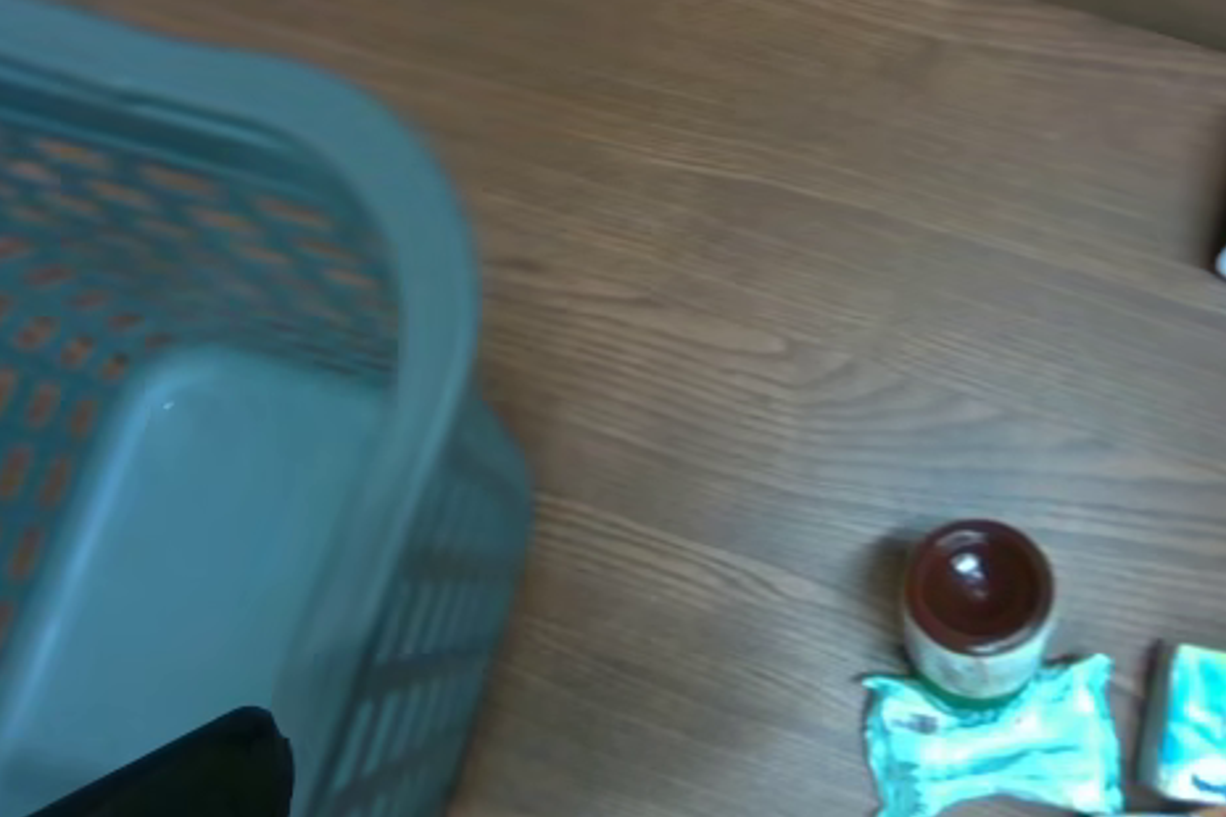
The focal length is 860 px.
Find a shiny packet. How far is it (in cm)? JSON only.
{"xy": [1026, 747], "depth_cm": 41.4}
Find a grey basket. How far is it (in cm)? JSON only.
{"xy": [175, 217], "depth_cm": 27.8}
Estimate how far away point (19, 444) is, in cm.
39.6
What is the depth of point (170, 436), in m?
0.448
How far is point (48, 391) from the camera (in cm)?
40.2
